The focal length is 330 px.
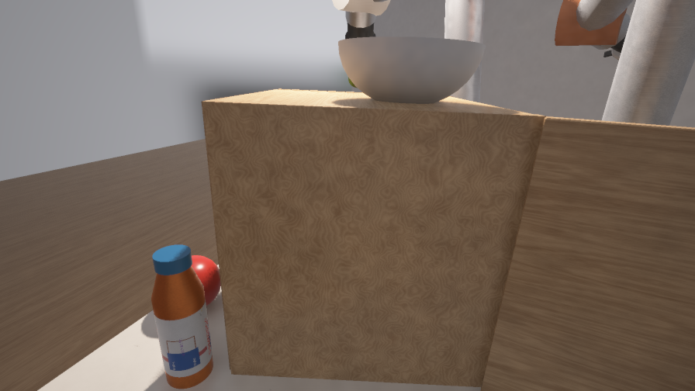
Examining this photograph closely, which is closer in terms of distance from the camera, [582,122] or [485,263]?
[582,122]

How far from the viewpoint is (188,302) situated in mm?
291

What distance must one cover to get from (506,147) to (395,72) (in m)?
0.108

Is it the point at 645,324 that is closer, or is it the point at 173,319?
the point at 645,324

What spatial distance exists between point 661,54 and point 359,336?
50.0 centimetres

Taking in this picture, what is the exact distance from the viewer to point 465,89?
2.137ft

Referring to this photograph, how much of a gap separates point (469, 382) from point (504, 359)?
5.0 centimetres

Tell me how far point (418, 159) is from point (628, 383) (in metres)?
0.243

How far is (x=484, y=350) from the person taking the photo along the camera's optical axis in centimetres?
31.4

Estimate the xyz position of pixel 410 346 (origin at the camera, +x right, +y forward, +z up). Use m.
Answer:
(0.060, 0.315, -0.144)

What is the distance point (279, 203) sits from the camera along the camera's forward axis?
26.9 cm

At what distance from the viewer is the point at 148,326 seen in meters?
0.389

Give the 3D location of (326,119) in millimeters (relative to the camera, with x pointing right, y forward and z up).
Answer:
(-15, 245, 57)

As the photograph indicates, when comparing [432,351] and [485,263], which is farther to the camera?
[432,351]

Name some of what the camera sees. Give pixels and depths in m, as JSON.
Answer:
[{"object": "bottle", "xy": [181, 318], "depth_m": 0.290}, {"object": "bowl", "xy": [409, 67], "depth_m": 0.271}]

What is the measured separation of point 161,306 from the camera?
28.4 centimetres

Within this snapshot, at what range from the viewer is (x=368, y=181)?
0.855 ft

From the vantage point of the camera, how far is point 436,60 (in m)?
0.268
